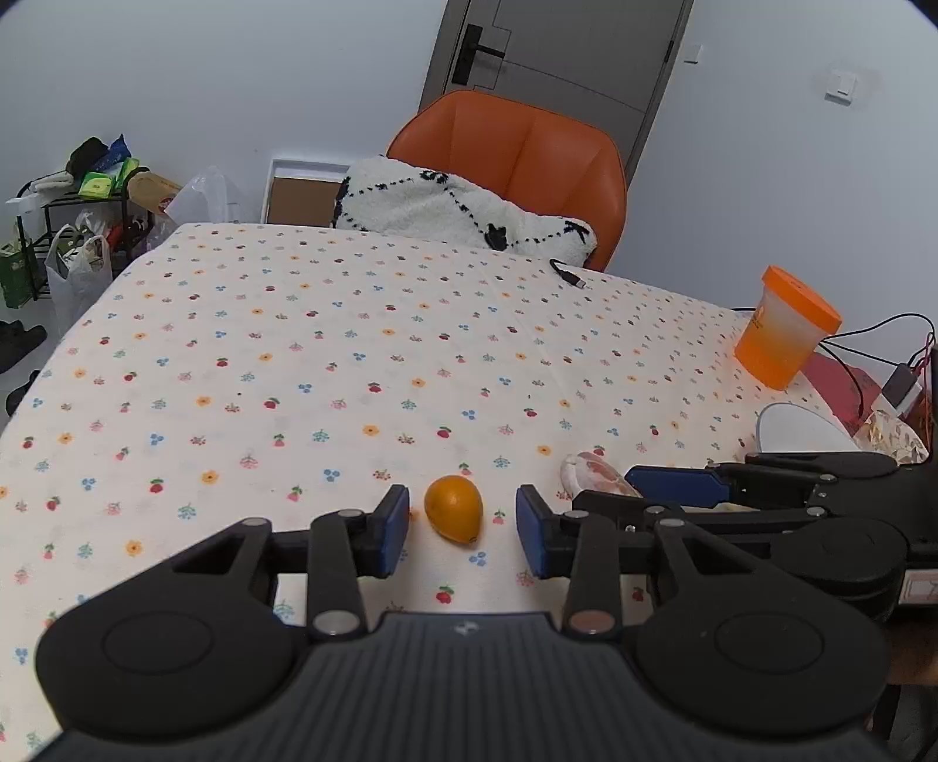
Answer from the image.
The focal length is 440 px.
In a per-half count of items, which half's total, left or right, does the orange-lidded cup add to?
right
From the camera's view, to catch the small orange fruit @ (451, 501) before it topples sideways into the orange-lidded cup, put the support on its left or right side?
right
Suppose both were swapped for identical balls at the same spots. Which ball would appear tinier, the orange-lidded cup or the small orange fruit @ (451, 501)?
the orange-lidded cup
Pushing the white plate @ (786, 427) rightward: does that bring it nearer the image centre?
no
